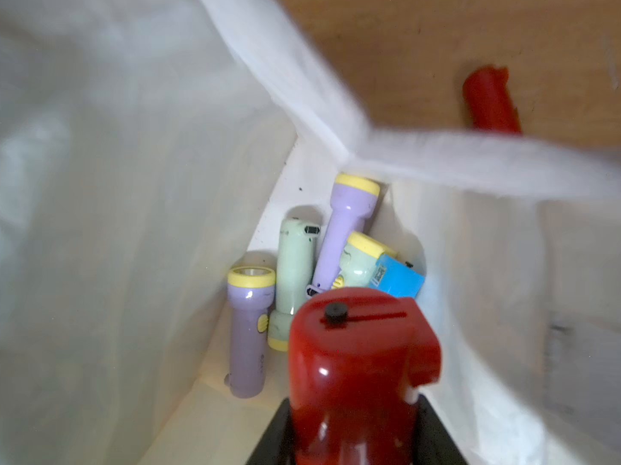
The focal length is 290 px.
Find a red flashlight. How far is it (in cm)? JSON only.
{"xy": [355, 371], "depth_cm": 6.6}
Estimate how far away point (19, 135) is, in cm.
7.5
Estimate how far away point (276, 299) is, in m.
0.273
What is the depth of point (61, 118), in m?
0.082
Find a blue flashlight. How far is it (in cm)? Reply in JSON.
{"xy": [396, 282], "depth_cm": 21.8}
